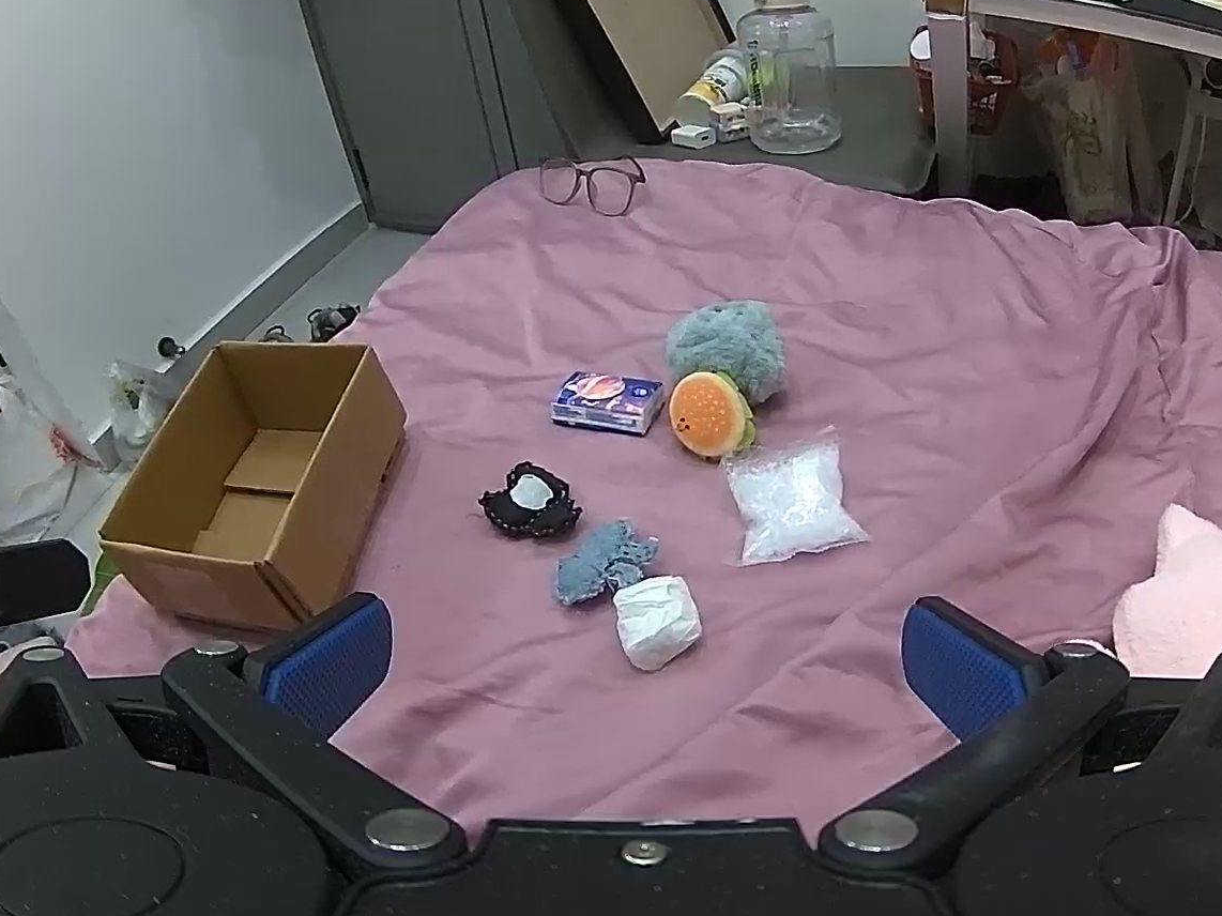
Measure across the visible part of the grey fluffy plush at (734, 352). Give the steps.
Actual size: about 8.2 cm
Edges: (666, 352), (783, 352)
Size in pixels = 783 - 666 = 117 px
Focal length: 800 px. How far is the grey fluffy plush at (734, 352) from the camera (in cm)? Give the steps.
Distance from the camera = focal length * actual size / size in pixels = 800 * 8.2 / 117 = 56.1 cm
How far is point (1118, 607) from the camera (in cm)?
37.0
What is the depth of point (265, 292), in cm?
166.5
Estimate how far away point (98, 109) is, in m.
1.189
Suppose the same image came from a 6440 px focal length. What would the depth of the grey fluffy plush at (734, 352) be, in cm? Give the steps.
Distance from the camera = focal length * actual size / size in pixels = 6440 * 8.2 / 117 = 451.4 cm
